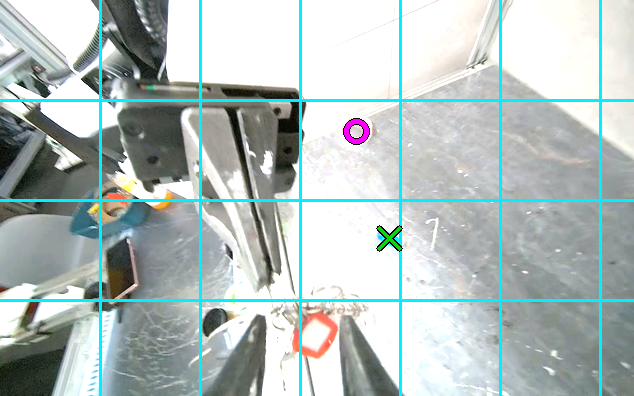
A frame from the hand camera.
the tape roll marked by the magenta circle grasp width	10.0 centimeters
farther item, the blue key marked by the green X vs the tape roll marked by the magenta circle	the tape roll
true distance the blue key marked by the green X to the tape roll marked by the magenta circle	31.8 centimeters
